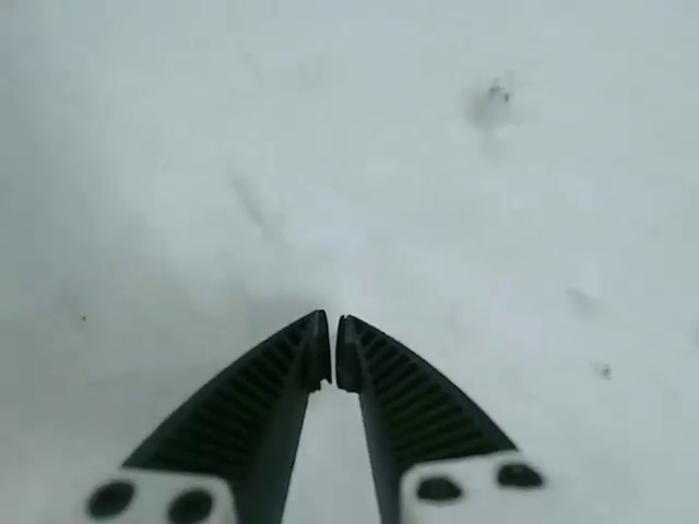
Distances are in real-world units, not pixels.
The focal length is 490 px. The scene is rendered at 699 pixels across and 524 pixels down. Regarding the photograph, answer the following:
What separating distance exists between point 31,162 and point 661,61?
0.533 feet

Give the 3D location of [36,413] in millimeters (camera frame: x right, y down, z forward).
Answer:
(-85, 44, 138)

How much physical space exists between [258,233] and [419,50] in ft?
0.20

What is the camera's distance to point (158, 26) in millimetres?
116

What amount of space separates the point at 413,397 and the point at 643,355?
0.306ft

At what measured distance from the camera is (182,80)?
0.12 metres

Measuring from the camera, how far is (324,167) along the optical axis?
12.7cm

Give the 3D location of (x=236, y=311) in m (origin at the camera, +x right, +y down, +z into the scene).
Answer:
(-0.029, 0.016, 0.135)

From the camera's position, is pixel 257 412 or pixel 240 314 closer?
pixel 257 412

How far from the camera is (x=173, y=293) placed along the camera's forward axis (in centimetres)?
13.3

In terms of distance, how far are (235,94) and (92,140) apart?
0.04 metres

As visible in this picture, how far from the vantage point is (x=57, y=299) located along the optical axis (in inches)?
5.14

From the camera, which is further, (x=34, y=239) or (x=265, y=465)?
(x=34, y=239)

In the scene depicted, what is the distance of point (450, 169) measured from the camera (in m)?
0.13

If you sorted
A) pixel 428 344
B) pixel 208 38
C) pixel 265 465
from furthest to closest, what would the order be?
pixel 428 344, pixel 208 38, pixel 265 465

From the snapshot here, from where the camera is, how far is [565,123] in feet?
0.43

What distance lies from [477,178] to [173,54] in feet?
0.27

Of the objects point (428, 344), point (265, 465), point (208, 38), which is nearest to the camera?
point (265, 465)

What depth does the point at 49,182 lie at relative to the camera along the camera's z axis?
121mm

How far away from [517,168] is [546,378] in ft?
0.21

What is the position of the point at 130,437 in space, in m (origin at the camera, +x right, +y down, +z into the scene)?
(-0.059, 0.051, 0.139)

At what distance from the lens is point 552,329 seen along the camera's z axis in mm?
145

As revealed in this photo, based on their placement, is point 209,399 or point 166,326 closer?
point 209,399
